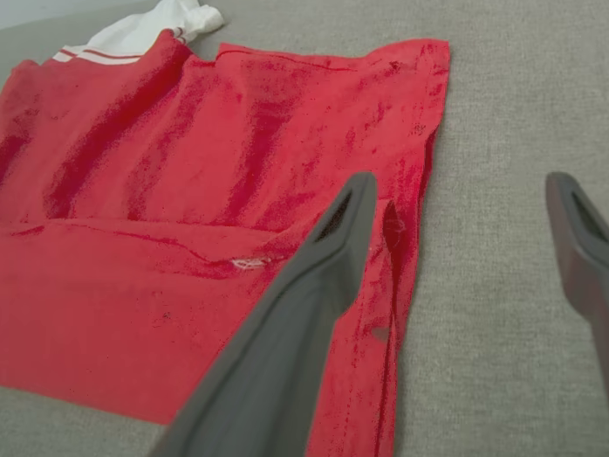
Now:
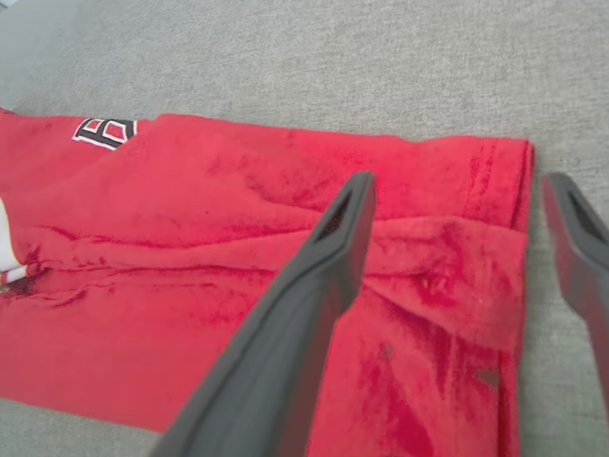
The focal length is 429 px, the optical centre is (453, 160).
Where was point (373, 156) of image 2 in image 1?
hidden
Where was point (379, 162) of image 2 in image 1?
hidden
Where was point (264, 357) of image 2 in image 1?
on the gripper
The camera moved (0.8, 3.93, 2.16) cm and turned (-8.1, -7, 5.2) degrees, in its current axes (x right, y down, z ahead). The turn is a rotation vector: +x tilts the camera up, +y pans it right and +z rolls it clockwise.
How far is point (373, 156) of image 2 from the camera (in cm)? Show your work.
In image 1: hidden, so can't triangulate
Depth ≈ 18.4 cm
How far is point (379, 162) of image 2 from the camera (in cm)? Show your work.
In image 1: hidden, so can't triangulate
Depth ≈ 18.3 cm
